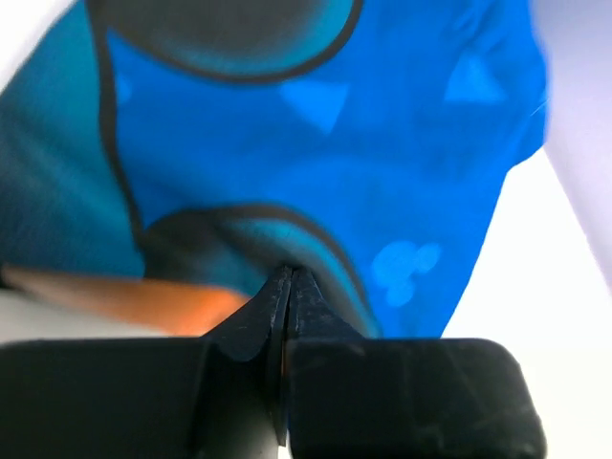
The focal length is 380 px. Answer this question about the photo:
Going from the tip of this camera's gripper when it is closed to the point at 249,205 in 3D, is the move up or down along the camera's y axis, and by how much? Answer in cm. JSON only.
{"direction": "up", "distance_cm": 2.9}

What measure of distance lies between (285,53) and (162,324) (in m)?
0.128

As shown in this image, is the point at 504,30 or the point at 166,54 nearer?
the point at 166,54

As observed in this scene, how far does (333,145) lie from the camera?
0.169 metres

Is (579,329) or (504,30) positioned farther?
(579,329)

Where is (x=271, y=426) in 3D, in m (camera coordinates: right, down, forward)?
(-0.009, 0.046, 0.089)

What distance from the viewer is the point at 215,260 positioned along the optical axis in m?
0.160

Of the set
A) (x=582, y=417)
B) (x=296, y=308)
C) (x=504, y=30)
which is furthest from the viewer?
(x=582, y=417)

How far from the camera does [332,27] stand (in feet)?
0.560

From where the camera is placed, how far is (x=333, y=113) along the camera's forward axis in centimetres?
17.0

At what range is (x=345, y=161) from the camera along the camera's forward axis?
171 mm

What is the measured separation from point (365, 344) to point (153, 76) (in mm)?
144

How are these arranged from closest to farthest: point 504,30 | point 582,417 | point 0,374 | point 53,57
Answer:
point 0,374, point 53,57, point 504,30, point 582,417

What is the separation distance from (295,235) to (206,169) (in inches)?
1.81

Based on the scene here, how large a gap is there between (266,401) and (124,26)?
14.0cm

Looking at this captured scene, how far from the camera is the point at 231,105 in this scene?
154 millimetres

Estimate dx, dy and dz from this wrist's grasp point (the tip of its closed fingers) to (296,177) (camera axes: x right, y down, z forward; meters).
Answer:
(0.001, -0.041, 0.015)

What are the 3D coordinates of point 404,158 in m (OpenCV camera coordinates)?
(0.047, -0.037, 0.181)

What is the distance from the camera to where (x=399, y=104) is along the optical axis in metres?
0.183

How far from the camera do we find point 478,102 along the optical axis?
19.5 cm

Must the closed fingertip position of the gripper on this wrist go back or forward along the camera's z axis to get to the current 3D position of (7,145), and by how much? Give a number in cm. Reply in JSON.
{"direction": "back", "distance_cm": 2.2}

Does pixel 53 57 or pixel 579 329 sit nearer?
pixel 53 57

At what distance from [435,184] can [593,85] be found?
26.3 cm

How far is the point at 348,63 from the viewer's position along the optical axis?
0.573ft

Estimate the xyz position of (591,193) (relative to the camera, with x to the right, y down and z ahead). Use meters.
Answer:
(0.317, -0.046, 0.415)

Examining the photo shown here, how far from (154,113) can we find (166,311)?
80mm

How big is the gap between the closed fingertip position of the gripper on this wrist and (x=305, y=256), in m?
0.015
